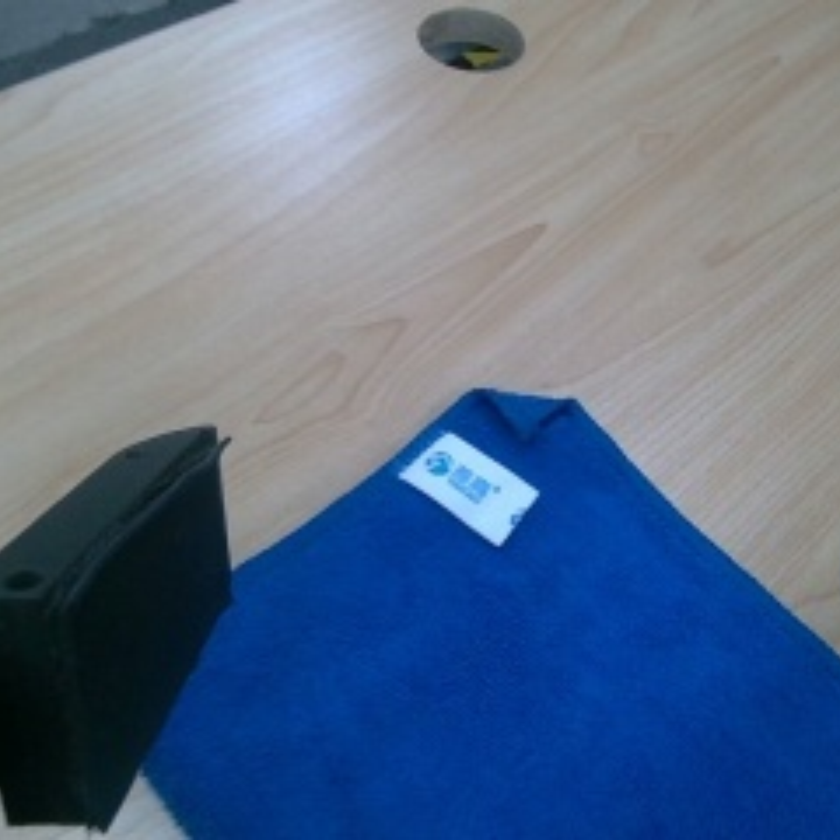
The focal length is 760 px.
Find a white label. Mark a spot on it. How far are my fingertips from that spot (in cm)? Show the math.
Where the fingertips would meet: at (520, 470), depth ≈ 11.4 cm
White label: at (456, 477), depth ≈ 21.8 cm
Ahead = object depth - fingertip depth = 21.8 - 11.4 = 10.4 cm
Right of the fingertips ≈ -0.9 cm
Down from the fingertips ≈ 0.9 cm
Distance = sqrt(ahead^2 + right^2 + down^2) = sqrt(10.4^2 + (-0.9)^2 + 0.9^2) = 10.5 cm
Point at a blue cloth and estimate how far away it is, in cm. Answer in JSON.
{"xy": [561, 684], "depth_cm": 19.6}
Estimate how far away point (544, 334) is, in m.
0.262
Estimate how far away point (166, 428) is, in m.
0.229
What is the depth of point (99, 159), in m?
0.285
